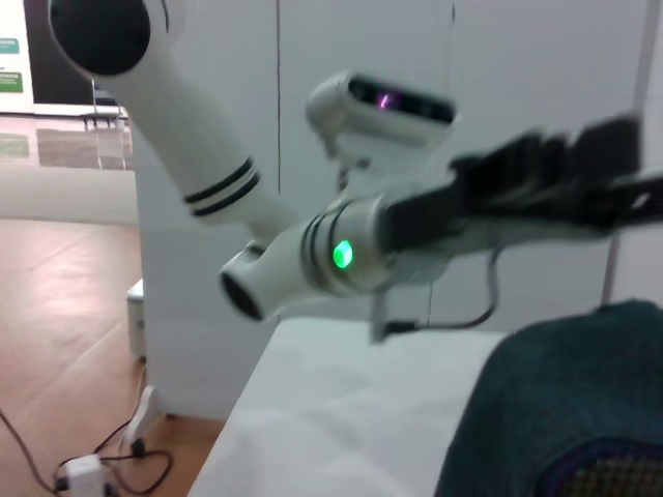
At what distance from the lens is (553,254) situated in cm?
135.6

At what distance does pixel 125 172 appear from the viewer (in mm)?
5600

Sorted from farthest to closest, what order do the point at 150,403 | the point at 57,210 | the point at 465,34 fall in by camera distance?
the point at 57,210 > the point at 150,403 > the point at 465,34

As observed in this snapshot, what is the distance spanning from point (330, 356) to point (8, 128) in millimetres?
5690

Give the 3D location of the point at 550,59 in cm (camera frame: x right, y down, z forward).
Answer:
(41.0, -37.0, 122.4)

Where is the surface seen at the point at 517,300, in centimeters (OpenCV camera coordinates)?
(40.3, 11.3, 141.9)

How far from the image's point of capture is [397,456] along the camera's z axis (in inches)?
19.57

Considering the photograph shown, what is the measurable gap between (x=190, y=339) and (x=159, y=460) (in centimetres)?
38.2

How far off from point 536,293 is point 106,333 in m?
1.979

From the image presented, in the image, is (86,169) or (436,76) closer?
(436,76)

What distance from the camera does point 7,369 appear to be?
2.383 metres

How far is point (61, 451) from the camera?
1.910 metres

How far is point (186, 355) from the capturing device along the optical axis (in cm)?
183.6

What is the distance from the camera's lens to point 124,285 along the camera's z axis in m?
3.333

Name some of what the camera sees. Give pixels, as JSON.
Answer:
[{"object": "bag", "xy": [565, 398]}]

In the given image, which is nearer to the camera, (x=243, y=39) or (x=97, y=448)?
(x=243, y=39)

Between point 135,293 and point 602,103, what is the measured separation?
1747 mm

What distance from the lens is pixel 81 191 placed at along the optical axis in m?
5.035
